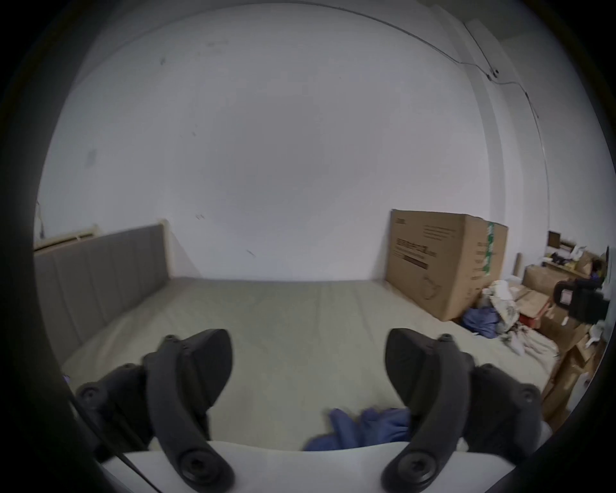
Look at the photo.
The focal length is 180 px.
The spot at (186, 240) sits 40 inches from the camera.
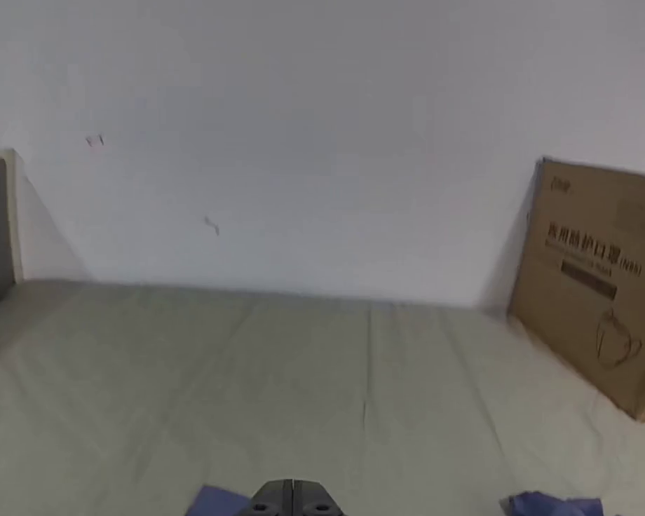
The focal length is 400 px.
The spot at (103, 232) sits 39 inches from the camera.
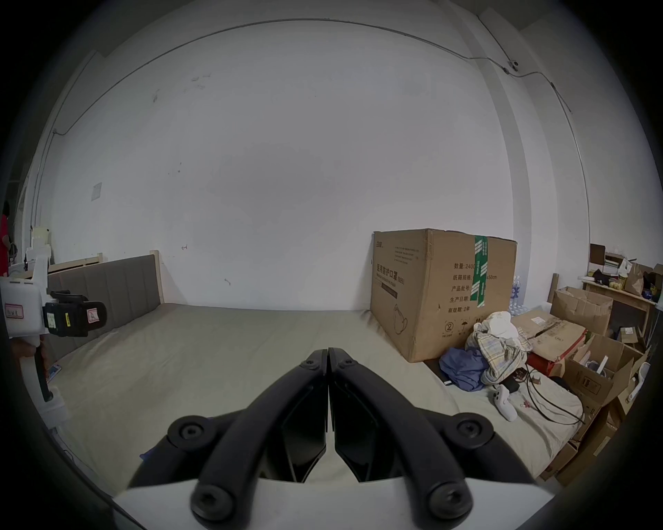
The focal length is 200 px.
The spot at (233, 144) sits 41 inches from the camera.
